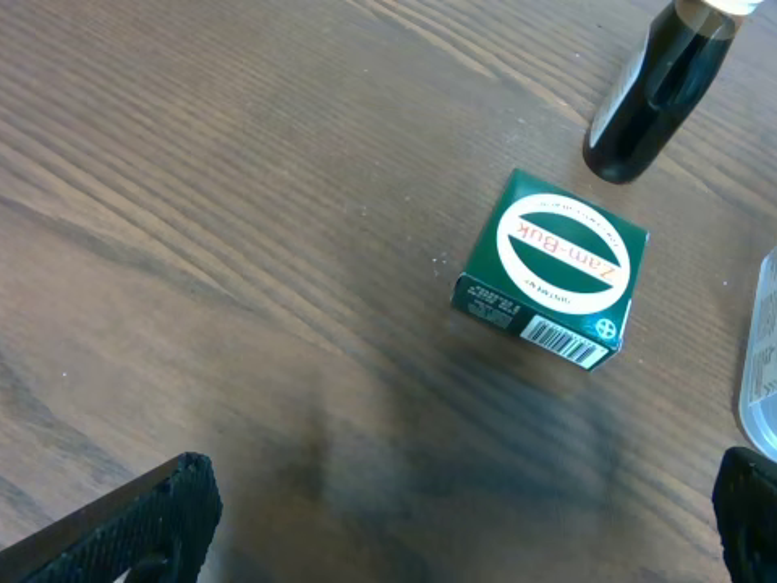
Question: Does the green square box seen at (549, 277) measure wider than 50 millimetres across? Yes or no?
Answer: Yes.

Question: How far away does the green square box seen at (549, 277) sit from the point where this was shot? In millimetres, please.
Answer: About 200 millimetres.

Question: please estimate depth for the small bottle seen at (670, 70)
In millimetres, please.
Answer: About 214 millimetres from the camera.

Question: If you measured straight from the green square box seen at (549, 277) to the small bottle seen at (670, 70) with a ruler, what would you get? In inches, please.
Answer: About 4.0 inches apart.

